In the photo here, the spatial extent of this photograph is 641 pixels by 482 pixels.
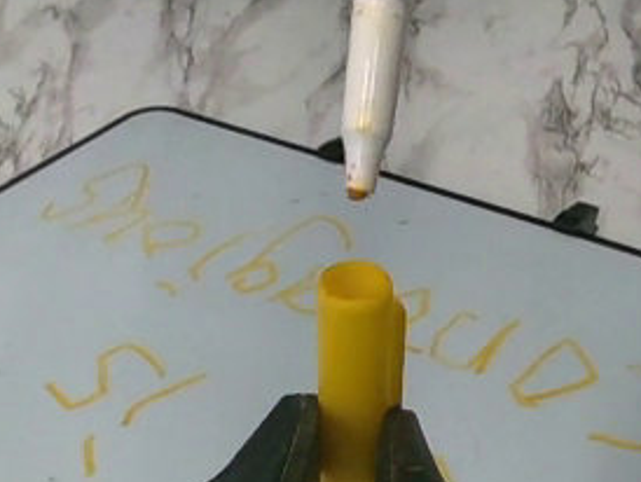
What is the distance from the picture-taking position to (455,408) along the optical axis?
0.376 metres

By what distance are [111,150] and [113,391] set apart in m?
0.219

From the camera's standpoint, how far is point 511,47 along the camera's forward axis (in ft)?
1.925

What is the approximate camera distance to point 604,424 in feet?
1.187

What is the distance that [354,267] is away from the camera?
131 millimetres

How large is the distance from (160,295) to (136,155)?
0.145m

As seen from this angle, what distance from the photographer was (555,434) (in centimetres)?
36.0

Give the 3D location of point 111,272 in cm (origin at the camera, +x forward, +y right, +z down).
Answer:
(47.1, -10.5, 1.7)

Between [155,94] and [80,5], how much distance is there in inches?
5.06

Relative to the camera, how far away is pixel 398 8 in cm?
13.8

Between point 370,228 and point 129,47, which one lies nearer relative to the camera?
point 370,228

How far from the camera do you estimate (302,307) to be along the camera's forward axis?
1.436 ft

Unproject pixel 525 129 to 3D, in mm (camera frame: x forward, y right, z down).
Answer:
(553, 124, -66)

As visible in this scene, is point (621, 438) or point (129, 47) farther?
point (129, 47)

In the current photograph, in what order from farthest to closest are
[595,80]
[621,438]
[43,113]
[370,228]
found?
[43,113] → [595,80] → [370,228] → [621,438]

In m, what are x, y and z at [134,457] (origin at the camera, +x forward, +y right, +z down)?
(0.366, -0.074, 0.087)

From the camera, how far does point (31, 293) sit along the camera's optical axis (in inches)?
18.10

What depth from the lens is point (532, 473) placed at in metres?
0.344

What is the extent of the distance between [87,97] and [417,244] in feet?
1.068

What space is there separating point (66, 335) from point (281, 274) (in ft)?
0.349

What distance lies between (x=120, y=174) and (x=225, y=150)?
0.064 m

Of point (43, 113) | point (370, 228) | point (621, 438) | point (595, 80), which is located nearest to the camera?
point (621, 438)
